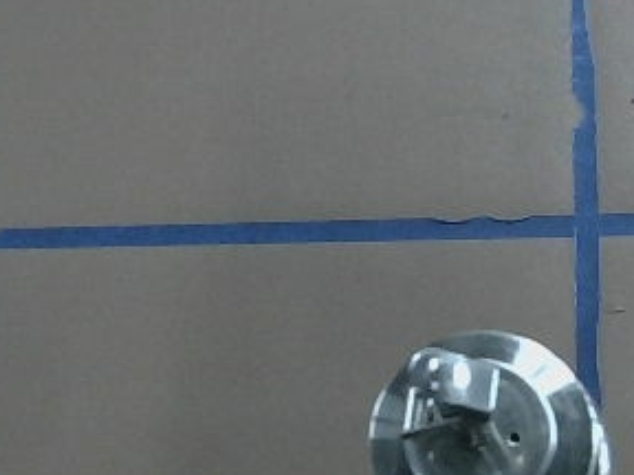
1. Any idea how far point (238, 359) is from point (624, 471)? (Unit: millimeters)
160 millimeters
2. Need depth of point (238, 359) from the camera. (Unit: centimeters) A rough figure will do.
42 centimeters
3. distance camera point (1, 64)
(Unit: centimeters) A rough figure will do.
51 centimeters
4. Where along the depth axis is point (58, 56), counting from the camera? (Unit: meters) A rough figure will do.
0.50 meters
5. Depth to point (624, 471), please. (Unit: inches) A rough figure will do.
14 inches
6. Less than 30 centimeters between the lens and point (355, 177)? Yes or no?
no
